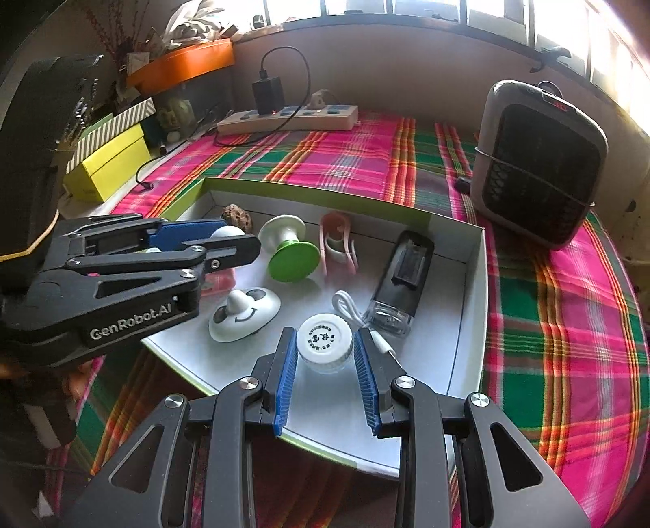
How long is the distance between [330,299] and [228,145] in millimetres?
337

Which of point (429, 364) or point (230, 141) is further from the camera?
point (230, 141)

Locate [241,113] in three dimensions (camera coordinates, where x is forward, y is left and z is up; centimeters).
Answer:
(40.3, 16.1, 31.4)

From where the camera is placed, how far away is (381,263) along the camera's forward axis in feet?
0.547

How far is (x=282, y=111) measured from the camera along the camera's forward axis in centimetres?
37.0

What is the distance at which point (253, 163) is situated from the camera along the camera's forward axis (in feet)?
0.937

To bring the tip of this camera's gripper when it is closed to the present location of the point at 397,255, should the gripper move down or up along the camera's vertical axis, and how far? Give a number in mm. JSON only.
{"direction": "up", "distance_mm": 47}

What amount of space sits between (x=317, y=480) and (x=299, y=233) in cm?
14.9

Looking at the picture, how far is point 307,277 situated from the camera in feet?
0.544

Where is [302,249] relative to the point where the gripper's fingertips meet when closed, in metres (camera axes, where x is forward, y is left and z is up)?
(0.016, 0.013, 0.050)

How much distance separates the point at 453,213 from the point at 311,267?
0.142 m

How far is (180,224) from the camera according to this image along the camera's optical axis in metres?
0.136

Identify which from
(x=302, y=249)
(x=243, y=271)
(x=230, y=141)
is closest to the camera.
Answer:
(x=302, y=249)

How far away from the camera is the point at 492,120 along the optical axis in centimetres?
13.1

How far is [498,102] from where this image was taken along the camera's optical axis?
11.8cm

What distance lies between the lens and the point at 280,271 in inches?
5.97

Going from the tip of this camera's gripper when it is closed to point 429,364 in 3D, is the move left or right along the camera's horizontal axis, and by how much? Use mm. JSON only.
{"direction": "right", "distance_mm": 57}

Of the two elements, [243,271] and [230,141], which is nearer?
[243,271]

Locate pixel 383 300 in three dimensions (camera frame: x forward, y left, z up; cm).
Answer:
(12.8, -3.2, -1.5)

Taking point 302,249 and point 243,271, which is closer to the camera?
point 302,249

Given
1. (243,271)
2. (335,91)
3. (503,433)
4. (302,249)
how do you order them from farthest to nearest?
1. (335,91)
2. (243,271)
3. (302,249)
4. (503,433)

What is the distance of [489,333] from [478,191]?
12.0cm

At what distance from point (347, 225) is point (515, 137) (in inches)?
5.88

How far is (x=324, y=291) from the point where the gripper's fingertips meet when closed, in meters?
0.038

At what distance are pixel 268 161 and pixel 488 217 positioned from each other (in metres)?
0.255

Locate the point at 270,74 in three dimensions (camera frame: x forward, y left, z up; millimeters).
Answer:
(423, 118, 443)

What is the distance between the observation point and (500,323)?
0.132 metres
